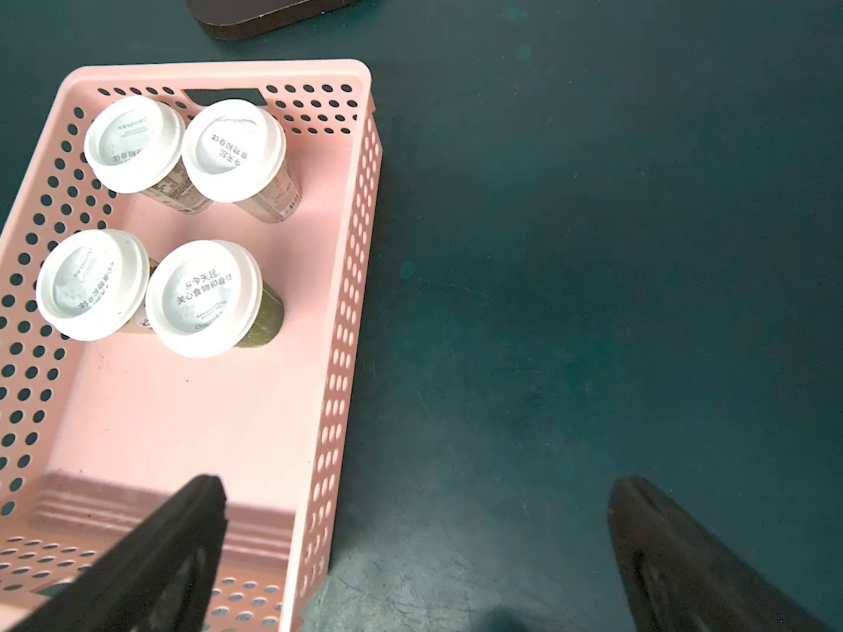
Would the yogurt lid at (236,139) need to move right or left in this photo to end up aligned with the gripper?
right

To place the yogurt lid at the pink basket at (70,432), would a person move it down or up in the picture?
down

To back off from the pink basket at (70,432), should the gripper slide right or left?
right

Moving the white-lidded yogurt cup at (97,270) toward the yogurt lid: is that a move to the left or to the right in this view?
right

From what you can see on screen, is the white-lidded yogurt cup up or down from the pink basket at (70,432)?
up

If the gripper moves 10 centimeters forward, will its fingertips overshoot the yogurt lid? (yes/no)
no

Would the fingertips end up short of the pink basket at (70,432) if the gripper moved forward exactly 10 centimeters? (yes/no)
yes

